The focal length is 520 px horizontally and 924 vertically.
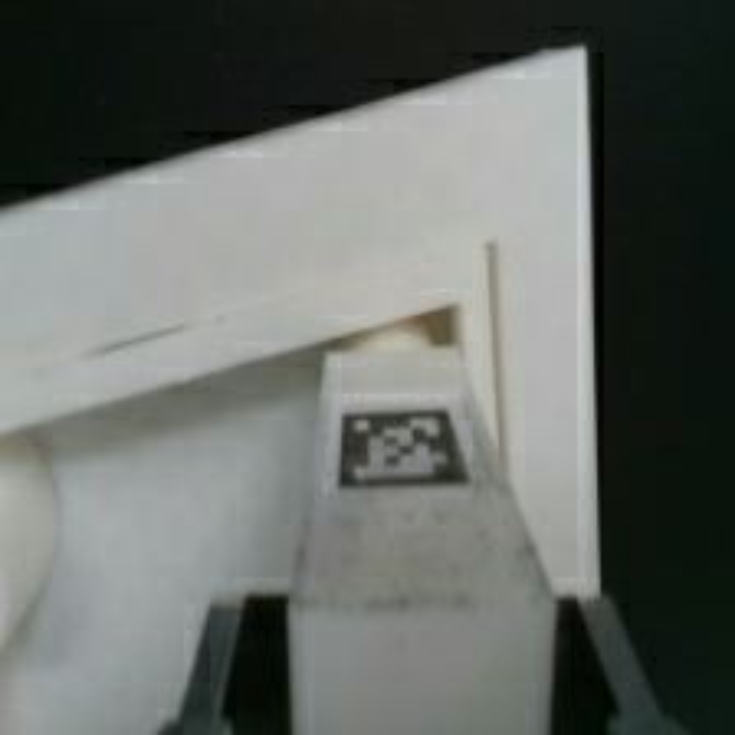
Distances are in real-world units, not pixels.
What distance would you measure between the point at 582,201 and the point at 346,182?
5.2 centimetres

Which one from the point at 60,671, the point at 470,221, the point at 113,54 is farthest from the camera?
the point at 60,671

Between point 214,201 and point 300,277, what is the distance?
21mm

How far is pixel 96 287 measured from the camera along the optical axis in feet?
0.386

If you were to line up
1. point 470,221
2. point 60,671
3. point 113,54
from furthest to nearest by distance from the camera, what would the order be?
point 60,671 > point 113,54 > point 470,221

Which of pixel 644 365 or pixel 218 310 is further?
pixel 644 365

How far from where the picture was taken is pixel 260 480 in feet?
0.505

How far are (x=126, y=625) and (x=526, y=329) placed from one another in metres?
0.130

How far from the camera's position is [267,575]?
159mm

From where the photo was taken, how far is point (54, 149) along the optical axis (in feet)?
0.457

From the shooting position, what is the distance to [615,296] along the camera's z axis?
145 mm

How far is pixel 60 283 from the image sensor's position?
0.117m

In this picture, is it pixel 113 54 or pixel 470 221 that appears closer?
pixel 470 221

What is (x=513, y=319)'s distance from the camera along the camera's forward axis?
0.386ft

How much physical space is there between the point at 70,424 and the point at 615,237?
15.8 cm

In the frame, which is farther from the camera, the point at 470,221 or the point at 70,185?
the point at 70,185

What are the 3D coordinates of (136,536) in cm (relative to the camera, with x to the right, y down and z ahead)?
(-7.2, 3.0, 15.7)

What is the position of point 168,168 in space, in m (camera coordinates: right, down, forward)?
(-0.044, -0.024, 0.113)

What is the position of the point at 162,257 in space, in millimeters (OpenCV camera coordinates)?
(-47, -13, 116)

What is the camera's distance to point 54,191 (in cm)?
14.1

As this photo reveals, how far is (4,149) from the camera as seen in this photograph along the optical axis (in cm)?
13.9

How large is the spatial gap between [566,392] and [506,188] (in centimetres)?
3.0

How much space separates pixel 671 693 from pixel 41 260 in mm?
189
